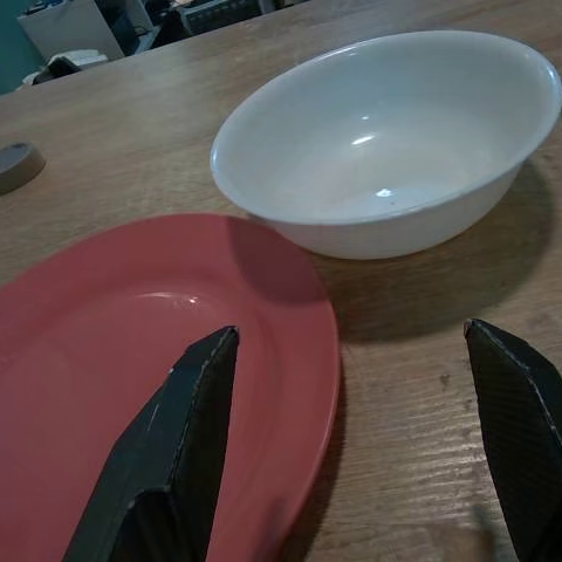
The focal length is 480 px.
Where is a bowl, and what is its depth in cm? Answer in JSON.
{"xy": [374, 151], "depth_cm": 26.9}
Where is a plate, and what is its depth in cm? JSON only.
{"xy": [48, 369], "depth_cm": 23.4}
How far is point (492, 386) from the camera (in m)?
0.094
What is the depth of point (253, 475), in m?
0.159
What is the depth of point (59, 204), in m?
0.358
